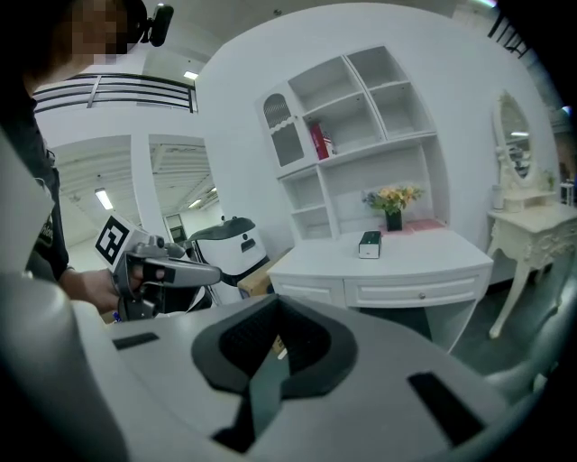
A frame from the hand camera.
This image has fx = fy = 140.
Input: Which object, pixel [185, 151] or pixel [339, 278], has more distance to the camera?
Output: Farther: pixel [185, 151]
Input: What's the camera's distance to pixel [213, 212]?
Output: Roughly 473.3 cm from the viewpoint.
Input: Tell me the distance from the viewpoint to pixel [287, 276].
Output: Somewhere near 65.1 cm.
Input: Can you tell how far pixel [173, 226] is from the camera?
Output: It's 486.9 cm away.
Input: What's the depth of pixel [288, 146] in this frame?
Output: I'd estimate 80.0 cm.
